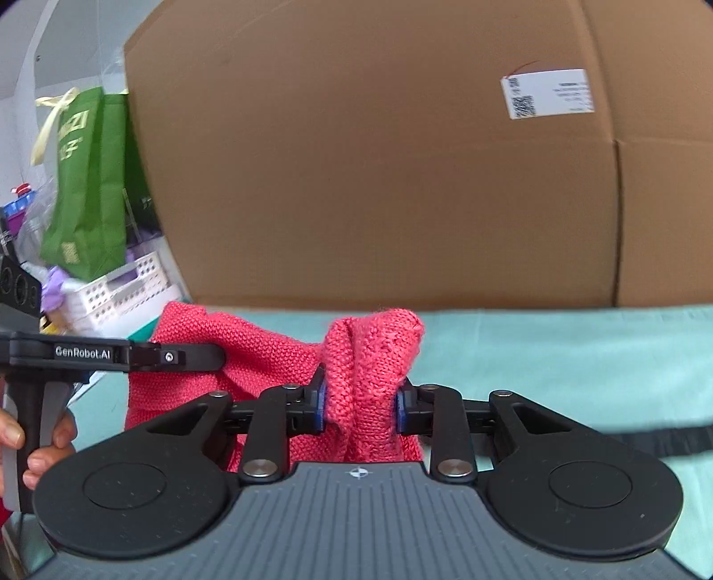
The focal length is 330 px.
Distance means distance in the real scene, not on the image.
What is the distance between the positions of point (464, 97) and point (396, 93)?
0.065 metres

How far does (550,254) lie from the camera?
0.949 ft

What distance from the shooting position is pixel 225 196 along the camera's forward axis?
0.426 m

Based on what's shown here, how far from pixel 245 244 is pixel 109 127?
0.383 meters

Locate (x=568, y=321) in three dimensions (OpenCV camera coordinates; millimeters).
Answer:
(208, 26, 285)

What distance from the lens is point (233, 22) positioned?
0.289 meters

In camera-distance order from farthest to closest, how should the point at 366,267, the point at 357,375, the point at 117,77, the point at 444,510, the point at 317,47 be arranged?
1. the point at 117,77
2. the point at 366,267
3. the point at 317,47
4. the point at 357,375
5. the point at 444,510

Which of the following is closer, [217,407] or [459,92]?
[217,407]

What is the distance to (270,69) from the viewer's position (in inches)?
12.15

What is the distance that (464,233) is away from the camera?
318 millimetres

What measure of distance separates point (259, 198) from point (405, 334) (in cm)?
34.2

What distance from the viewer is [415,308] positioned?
0.386m

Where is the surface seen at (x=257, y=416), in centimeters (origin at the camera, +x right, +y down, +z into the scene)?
(-2.6, 3.1, 7.7)

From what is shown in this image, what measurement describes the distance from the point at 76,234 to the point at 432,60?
23.77 inches

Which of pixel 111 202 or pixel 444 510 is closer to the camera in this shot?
pixel 444 510

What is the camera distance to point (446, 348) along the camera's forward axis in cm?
30.4

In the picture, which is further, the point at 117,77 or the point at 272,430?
the point at 117,77

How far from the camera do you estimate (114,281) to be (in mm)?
502

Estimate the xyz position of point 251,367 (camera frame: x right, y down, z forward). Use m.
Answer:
(-0.062, 0.042, 0.180)

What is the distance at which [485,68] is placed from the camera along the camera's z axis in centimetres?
23.0

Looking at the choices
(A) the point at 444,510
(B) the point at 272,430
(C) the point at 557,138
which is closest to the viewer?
(A) the point at 444,510

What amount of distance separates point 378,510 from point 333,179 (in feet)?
1.127

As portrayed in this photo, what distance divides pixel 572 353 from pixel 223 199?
0.461m
